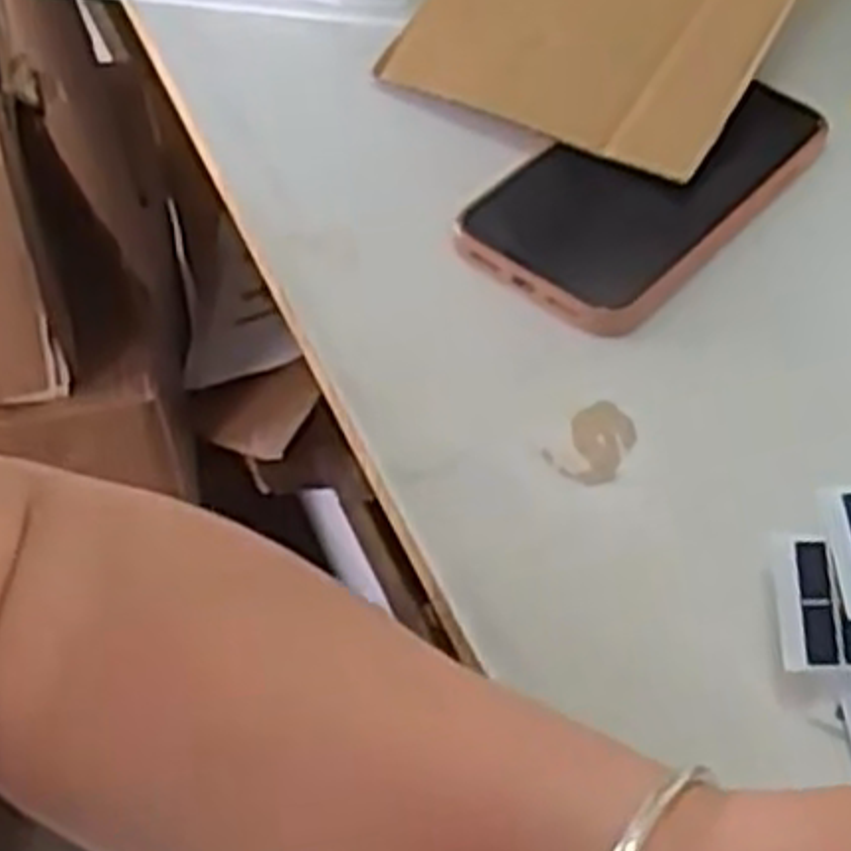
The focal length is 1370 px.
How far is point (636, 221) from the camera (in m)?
0.505
